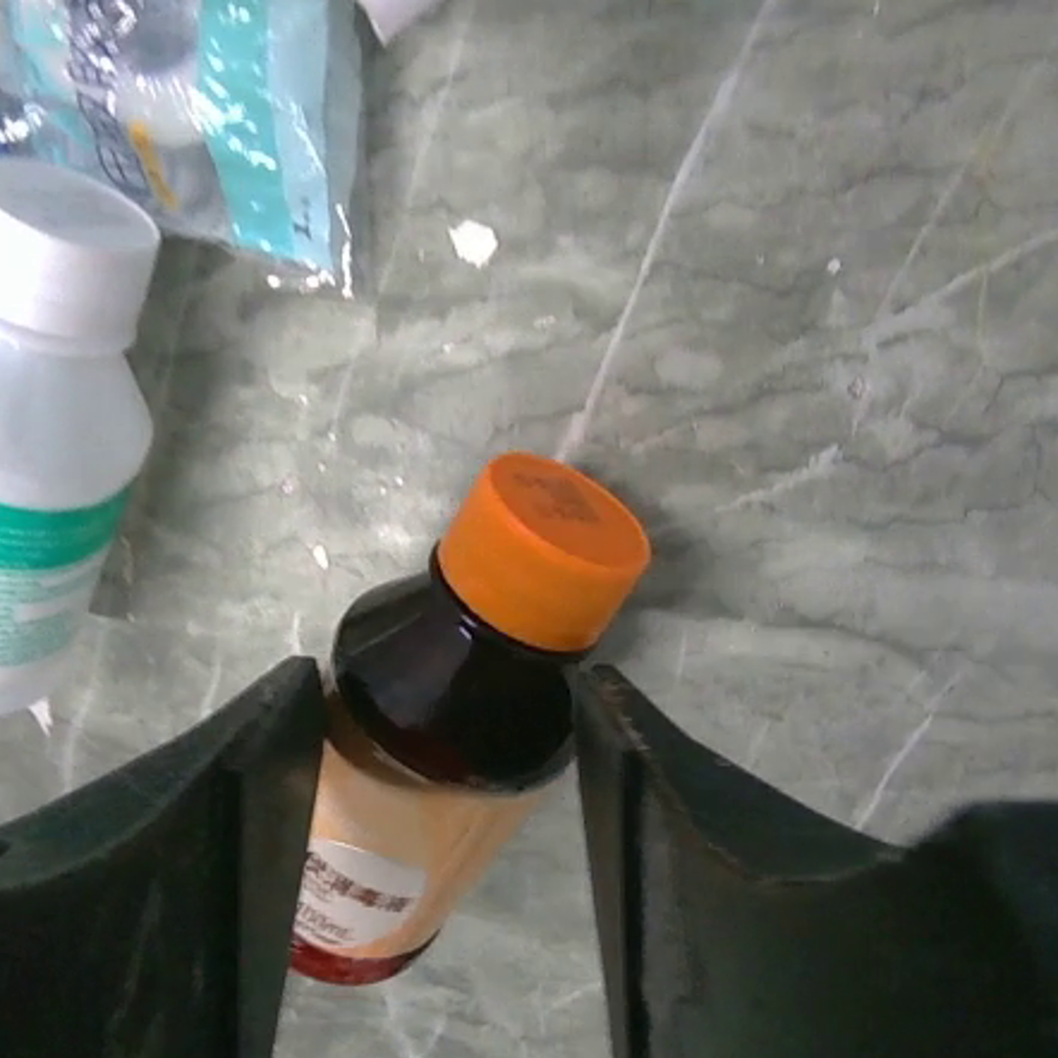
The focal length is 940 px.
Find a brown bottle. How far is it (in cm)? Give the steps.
Position in the image: (455, 657)
Opposite edges: (329, 677), (560, 770)
Size in pixels = √((560 - 329)² + (770 - 677)²) = 249 px
Actual size ≈ 3.9 cm
Depth = focal length · actual size / size in pixels = 940 · 3.9 / 249 = 14.7 cm
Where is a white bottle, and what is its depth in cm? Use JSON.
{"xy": [8, 417], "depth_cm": 14.9}
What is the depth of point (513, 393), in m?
0.16
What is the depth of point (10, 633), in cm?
17.3
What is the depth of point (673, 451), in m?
0.15
